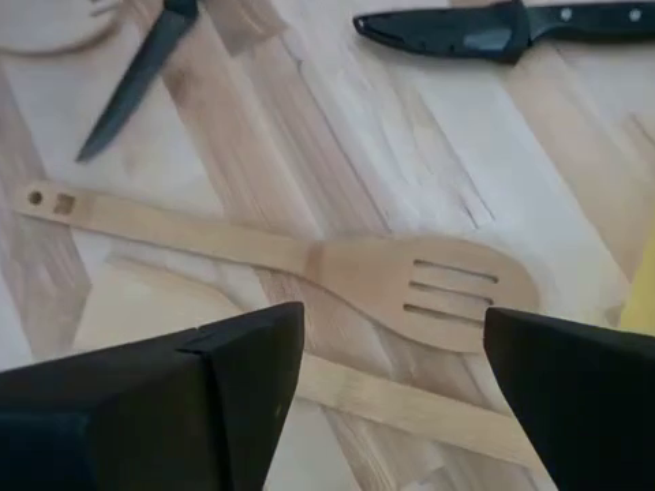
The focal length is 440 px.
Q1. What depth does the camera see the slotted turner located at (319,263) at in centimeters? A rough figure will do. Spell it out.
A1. twenty-four centimetres

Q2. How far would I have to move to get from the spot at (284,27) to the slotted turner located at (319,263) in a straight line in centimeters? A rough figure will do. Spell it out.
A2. fifteen centimetres

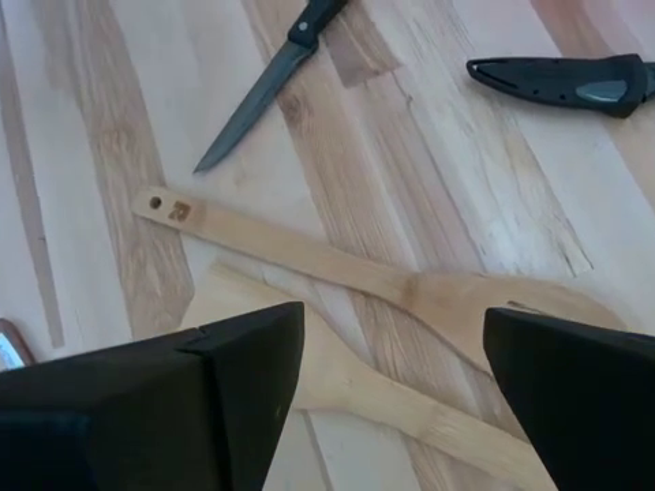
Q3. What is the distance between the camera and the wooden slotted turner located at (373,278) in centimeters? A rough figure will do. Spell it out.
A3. twenty-five centimetres

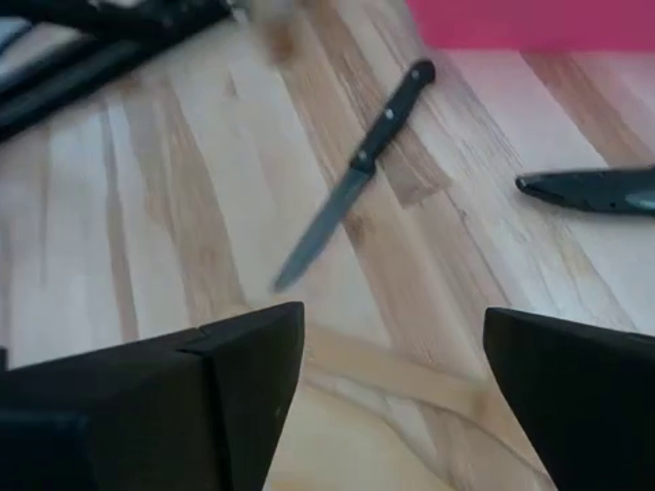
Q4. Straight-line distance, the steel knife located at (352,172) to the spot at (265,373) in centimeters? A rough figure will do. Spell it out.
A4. twenty-seven centimetres

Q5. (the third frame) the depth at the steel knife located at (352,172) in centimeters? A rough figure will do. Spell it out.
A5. thirty-four centimetres

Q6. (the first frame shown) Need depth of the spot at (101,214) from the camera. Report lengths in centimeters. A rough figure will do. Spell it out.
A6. twenty-seven centimetres

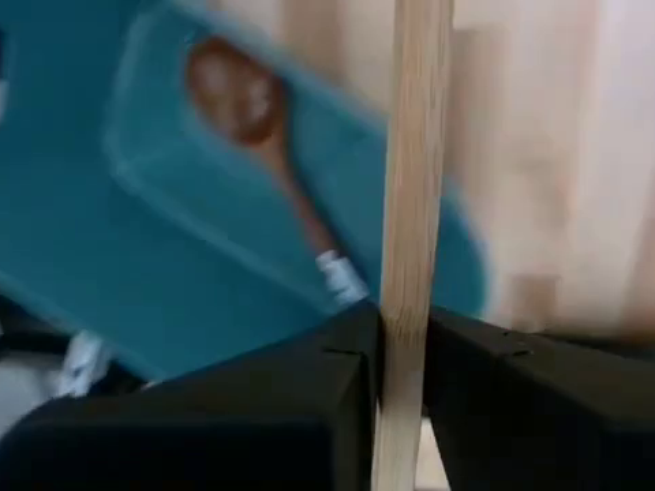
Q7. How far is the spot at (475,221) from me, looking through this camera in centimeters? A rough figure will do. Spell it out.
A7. twenty-nine centimetres

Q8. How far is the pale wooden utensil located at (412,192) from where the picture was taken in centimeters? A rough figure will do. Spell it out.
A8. nine centimetres

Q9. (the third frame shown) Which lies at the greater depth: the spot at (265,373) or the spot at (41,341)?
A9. the spot at (41,341)

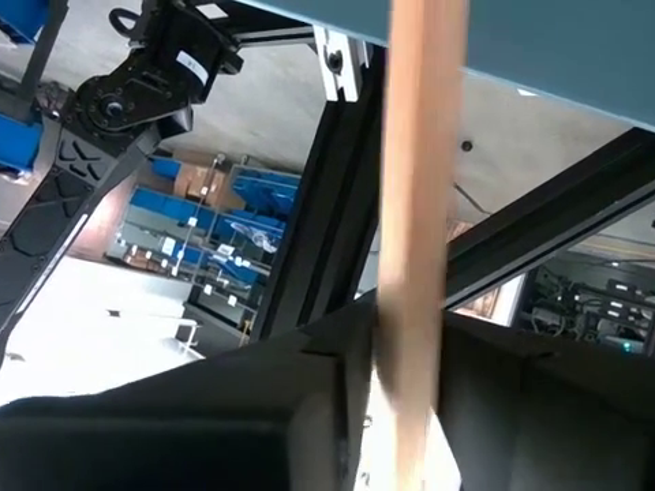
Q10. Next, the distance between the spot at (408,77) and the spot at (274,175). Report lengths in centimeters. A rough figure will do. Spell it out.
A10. five hundred fifty-one centimetres

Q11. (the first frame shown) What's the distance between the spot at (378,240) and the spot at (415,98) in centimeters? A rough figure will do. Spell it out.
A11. nine centimetres

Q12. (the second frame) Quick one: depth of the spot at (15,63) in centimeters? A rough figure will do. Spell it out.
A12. thirty-six centimetres

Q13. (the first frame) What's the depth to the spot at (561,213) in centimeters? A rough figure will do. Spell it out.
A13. twenty-four centimetres

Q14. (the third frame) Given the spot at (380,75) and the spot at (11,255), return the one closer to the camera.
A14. the spot at (380,75)

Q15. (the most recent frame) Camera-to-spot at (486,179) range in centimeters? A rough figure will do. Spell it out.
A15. three hundred twelve centimetres

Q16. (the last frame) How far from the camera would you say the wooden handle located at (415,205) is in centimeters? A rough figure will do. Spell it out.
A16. eight centimetres

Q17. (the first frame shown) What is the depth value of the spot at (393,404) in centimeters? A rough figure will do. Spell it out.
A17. twenty-three centimetres

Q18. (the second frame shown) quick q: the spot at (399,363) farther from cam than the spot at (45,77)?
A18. no

